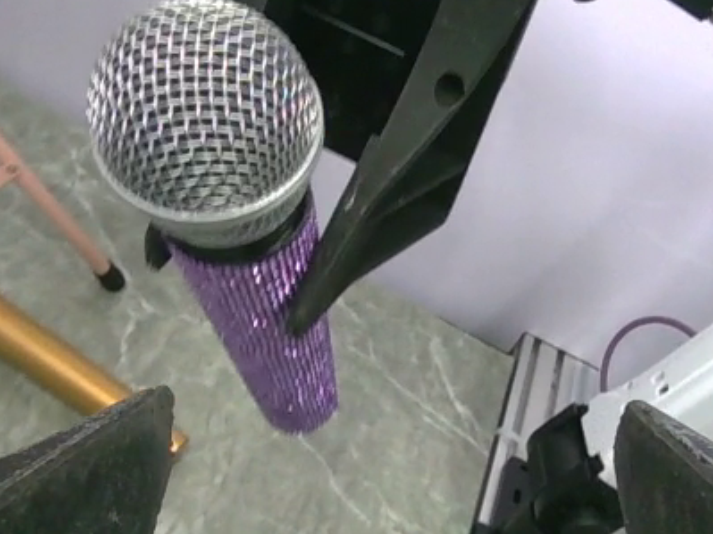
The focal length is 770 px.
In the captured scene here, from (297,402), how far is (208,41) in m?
0.144

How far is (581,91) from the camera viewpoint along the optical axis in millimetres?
683

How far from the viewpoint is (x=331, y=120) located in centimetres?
27.0

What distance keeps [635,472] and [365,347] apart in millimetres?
604

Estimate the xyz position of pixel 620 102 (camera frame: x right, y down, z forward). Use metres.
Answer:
(0.235, -0.145, 0.676)

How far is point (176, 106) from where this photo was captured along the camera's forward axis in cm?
16.3

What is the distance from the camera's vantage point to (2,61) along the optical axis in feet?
2.838

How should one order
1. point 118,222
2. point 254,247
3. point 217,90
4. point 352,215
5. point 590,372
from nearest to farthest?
point 217,90
point 254,247
point 352,215
point 118,222
point 590,372

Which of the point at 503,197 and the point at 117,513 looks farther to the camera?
the point at 503,197

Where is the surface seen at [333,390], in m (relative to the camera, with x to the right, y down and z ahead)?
(-0.008, 0.047, 0.293)

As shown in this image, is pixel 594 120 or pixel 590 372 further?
pixel 590 372

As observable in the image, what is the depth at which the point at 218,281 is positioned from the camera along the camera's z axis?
0.680 ft

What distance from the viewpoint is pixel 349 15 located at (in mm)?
242

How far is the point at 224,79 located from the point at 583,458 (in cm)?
41.6

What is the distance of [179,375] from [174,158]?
1.578 ft

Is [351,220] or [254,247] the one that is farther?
[351,220]

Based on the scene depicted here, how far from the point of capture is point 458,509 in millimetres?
620

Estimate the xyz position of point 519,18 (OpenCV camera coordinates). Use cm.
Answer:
(4.4, -6.6, 20.8)

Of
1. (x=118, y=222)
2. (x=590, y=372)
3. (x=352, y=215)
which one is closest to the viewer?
(x=352, y=215)

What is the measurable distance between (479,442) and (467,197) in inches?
9.55

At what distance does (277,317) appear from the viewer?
225 millimetres

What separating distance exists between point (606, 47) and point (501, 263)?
0.239 metres

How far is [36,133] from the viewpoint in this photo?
31.31 inches
